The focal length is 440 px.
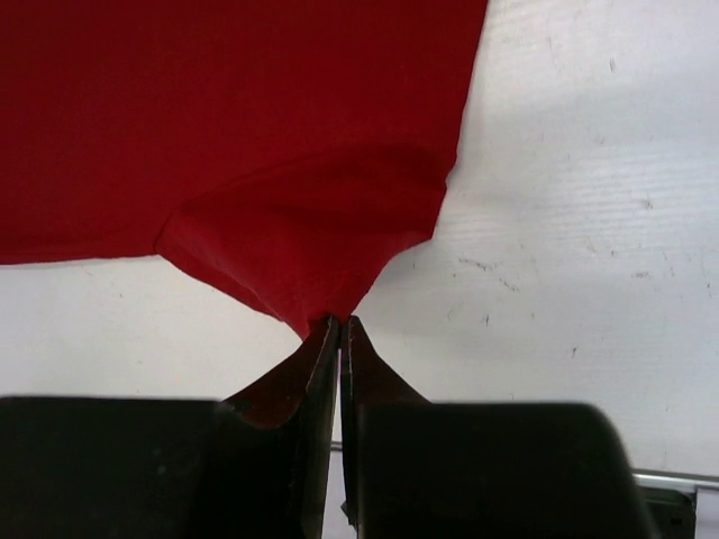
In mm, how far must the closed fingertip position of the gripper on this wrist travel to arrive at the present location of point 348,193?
107

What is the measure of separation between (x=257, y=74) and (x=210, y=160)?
6.3 cm

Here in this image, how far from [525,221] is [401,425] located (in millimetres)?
220

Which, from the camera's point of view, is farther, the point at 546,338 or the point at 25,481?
the point at 546,338

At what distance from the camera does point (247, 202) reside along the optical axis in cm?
26.2

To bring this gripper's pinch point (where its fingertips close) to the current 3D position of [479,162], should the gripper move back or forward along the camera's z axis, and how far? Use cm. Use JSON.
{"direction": "forward", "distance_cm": 7.7}

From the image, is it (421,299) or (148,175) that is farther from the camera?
(148,175)

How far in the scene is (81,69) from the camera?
11.01 inches

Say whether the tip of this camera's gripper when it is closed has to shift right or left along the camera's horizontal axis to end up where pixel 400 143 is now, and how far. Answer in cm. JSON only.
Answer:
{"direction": "right", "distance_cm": 2.7}

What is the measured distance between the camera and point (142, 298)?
0.353 m

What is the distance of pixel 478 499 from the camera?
0.029m

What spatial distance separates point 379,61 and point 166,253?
201 mm

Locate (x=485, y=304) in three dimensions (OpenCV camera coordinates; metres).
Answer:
(0.074, 0.017, 0.257)

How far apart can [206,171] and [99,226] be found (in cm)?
11.6

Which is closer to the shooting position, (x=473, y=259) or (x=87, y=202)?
(x=473, y=259)

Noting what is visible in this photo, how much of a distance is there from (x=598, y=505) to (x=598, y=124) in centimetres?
21.6

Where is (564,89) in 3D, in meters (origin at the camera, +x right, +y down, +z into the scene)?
(0.095, -0.087, 0.202)

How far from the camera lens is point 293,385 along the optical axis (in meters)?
0.085

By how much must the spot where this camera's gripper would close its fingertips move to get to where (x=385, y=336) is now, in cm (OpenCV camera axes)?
(2.3, 2.3, 14.0)

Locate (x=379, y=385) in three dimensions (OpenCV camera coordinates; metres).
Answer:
(0.004, 0.021, 0.085)

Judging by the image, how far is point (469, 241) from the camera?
245 mm

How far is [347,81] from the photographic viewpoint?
0.226 metres

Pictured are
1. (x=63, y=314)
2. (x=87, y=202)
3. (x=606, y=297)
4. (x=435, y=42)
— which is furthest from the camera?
(x=63, y=314)

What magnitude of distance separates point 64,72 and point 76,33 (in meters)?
0.029

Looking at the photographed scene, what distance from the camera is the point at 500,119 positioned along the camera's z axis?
0.216m

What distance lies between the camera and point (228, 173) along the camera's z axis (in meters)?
0.272

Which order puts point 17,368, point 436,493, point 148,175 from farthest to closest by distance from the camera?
point 17,368 > point 148,175 > point 436,493
